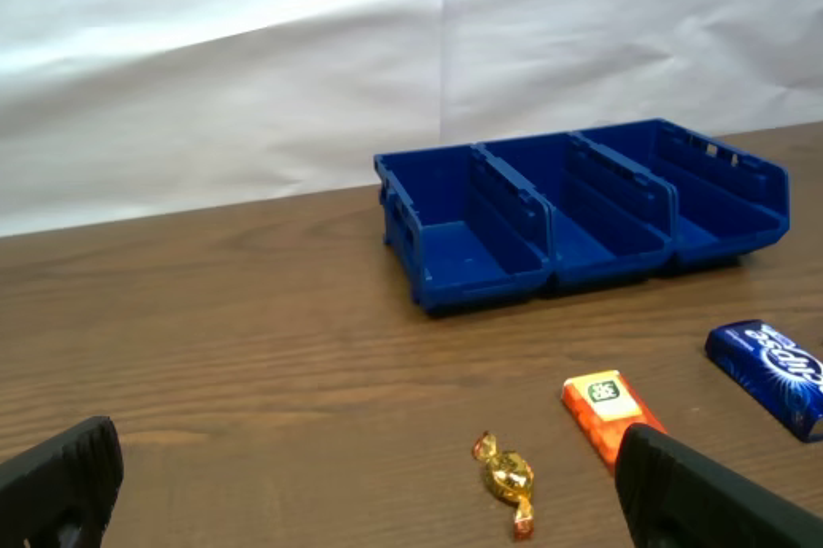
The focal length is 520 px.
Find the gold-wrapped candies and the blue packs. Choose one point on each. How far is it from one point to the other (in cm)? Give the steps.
Gold-wrapped candies: pixel (506, 477), depth ≈ 26.7 cm
Blue packs: pixel (787, 378), depth ≈ 28.8 cm
Difference across the image ≈ 17.2 cm
Depth difference = 28.8 - 26.7 = 2.1 cm
Total distance = √(difference across the image² + depth difference²) = √(17.2² + 2.1²) = 17.3 cm
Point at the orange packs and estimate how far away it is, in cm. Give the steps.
Pixel: (609, 416)
Edge pixels: (582, 429), (634, 393)
Span in pixels = √((634 - 582)² + (429 - 393)²) = 63 px
Real span ≈ 3.8 cm
Distance = focal length · real span / span in pixels = 520 · 3.8 / 63 = 31.4 cm
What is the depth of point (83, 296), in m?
0.47
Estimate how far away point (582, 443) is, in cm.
29.1
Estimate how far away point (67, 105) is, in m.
0.53
